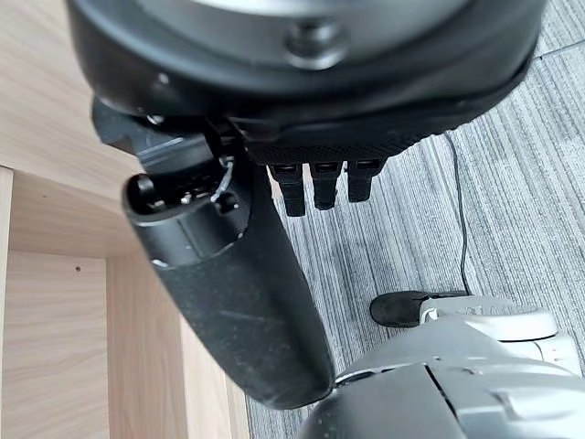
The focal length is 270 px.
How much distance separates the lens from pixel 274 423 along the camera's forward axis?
1.911ft

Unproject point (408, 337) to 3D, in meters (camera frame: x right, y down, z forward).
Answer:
(0.083, 0.078, 0.196)

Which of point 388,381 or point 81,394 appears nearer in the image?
point 388,381

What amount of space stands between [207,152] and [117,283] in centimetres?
77.3

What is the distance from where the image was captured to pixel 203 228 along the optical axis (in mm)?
65

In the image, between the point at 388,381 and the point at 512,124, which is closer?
the point at 388,381

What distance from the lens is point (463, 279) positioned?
1.689 feet

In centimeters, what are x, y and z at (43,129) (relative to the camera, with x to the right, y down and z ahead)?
(-25.8, -10.2, 29.3)

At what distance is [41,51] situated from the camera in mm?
230

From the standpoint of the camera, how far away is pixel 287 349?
0.290 ft

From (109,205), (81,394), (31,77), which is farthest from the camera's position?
(81,394)

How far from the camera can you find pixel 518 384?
114mm

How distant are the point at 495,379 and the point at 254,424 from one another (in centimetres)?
61.3

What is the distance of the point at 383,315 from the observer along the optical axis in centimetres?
53.7

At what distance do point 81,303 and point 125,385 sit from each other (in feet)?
0.69

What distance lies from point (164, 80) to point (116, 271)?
79.2 centimetres

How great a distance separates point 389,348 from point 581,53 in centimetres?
69.5

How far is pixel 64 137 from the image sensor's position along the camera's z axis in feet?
1.02

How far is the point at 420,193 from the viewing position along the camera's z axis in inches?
22.46

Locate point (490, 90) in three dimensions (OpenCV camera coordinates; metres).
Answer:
(0.035, -0.024, 0.050)

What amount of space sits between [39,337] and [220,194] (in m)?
0.72

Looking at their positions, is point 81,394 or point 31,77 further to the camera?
point 81,394

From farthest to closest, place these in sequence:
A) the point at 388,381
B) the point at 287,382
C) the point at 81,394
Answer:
1. the point at 81,394
2. the point at 388,381
3. the point at 287,382
